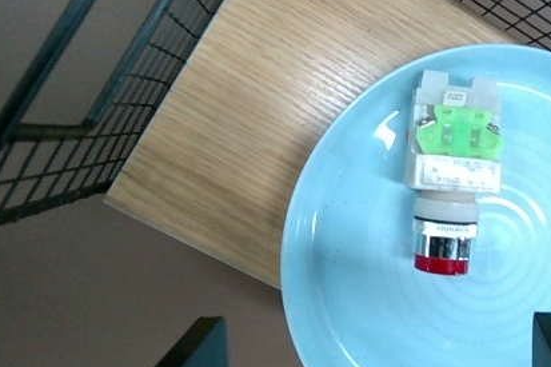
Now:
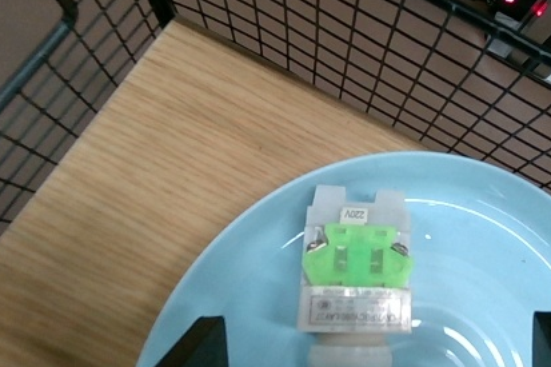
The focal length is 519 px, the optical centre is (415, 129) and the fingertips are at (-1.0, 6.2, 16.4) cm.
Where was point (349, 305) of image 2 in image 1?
[452, 171]
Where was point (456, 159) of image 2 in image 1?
[540, 52]
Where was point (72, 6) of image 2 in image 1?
out of view
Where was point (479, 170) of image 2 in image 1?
out of view
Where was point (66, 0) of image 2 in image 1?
out of view
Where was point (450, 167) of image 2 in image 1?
[534, 59]
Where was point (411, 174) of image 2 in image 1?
[501, 62]
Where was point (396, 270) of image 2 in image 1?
[490, 146]
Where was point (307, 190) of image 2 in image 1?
[414, 73]
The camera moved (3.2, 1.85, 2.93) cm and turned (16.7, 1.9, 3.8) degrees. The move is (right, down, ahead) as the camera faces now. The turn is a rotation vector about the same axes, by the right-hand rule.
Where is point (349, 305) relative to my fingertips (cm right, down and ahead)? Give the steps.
In image 1: (452, 171)
Lens distortion: small
With the camera's turn undone = (452, 171) rotated by (-16.7, -1.9, -3.8) degrees = (445, 329)
Parallax in x = 445 - 349 = 96 px
Pixels from centre = 445 - 415 = 30 px
Depth = (focal length * move right - pixels from centre * move ahead) / parallax = (519 * 3.2 - 30 * 2.93) / 96 = (1660.8 - 87.9) / 96 = 1572.9 / 96 = 16.4 cm
Right of the camera = (x - centre x) * depth / focal length = (349 - 415) * 16.4 / 519 = -2.1 cm
Down from the camera = (y - centre y) * depth / focal length = (305 - 129) * 16.4 / 519 = 5.6 cm
From the fingertips = (right, down, depth) - fingertips = (-2.1, 5.6, 16.4) - (-1.0, 6.2, 16.4) = (-1.1, -0.6, 0.0) cm
Would closing now pinch that exact spot? yes
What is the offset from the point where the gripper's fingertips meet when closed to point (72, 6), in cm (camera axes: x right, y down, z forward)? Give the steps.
In image 1: out of view, so can't triangulate
Depth: about 16.0 cm
Right of the camera: about -10.7 cm
Down from the camera: about -3.9 cm
From the fingertips = (right, down, depth) - fingertips = (-10.7, -3.9, 16.0) - (-1.0, 6.2, 16.4) = (-9.7, -10.1, -0.4) cm
Would closing now pinch that exact spot? no
